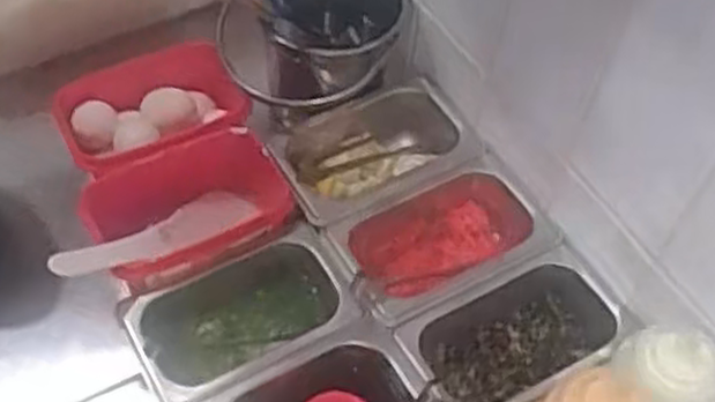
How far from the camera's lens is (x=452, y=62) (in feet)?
2.624

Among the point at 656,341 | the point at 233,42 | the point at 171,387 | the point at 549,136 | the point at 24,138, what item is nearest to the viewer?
the point at 656,341

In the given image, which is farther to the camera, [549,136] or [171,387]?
[549,136]

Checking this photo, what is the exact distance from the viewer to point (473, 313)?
29.92 inches

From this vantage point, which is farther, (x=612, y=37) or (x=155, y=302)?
(x=155, y=302)

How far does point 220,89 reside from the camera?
81.5 cm

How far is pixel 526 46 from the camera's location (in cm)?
72.1

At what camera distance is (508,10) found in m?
0.713

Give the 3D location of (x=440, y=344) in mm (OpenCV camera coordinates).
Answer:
(67, 117, 746)

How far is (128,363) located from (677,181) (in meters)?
0.431

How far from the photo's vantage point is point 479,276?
0.714 meters

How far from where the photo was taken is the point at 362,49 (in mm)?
767

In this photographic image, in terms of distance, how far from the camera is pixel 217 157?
773mm

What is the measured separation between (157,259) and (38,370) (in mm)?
146

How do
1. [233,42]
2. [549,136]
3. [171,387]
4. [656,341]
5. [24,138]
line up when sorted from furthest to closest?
[24,138] → [233,42] → [549,136] → [171,387] → [656,341]

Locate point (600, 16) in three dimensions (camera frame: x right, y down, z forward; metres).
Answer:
(0.162, -0.124, 0.626)

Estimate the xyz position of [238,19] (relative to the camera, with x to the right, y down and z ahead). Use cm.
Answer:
(-10.2, -15.6, 77.5)

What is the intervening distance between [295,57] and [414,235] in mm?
185

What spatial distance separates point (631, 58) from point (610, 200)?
0.366 feet

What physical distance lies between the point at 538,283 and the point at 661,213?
0.137m

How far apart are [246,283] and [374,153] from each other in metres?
0.176

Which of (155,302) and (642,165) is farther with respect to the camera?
(155,302)

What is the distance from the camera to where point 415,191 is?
2.477 ft
